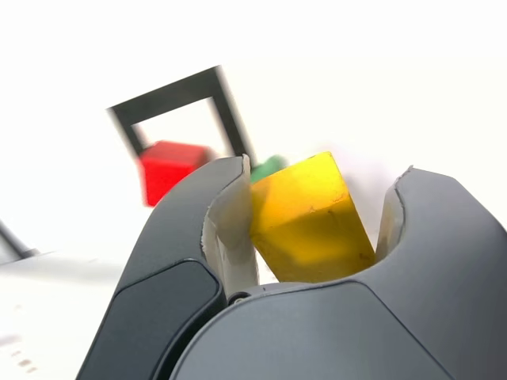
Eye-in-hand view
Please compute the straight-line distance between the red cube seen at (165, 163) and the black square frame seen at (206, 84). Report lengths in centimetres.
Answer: 6.4 centimeters
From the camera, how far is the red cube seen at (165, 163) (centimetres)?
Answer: 21.2 centimeters
